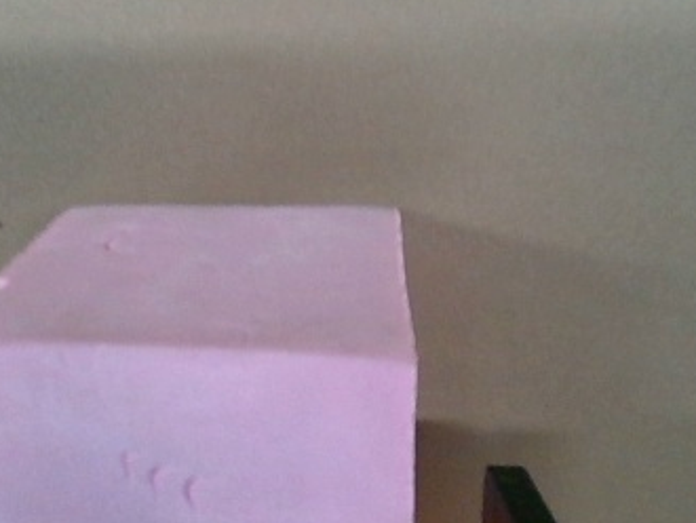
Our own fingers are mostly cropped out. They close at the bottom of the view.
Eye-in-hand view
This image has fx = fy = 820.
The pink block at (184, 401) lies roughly 3 in from the fingertips.
